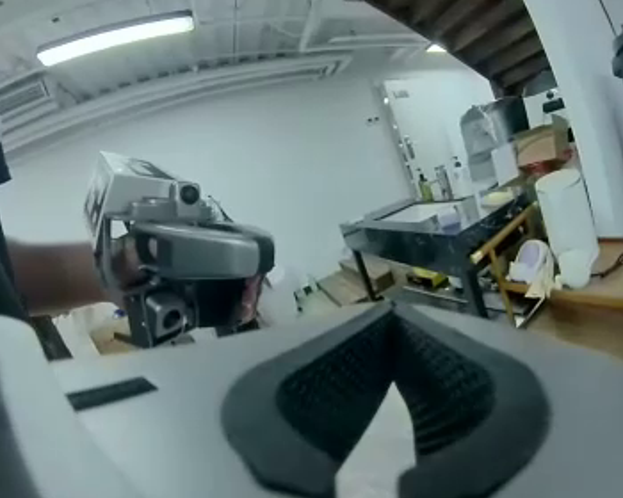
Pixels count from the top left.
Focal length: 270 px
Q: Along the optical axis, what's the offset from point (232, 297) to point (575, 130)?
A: 41.1 cm
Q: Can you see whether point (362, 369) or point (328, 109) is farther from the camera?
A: Point (328, 109)
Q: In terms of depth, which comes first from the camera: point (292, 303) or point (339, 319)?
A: Point (339, 319)
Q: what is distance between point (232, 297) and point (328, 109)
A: 347.4 cm
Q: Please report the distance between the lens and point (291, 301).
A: 287.0 cm
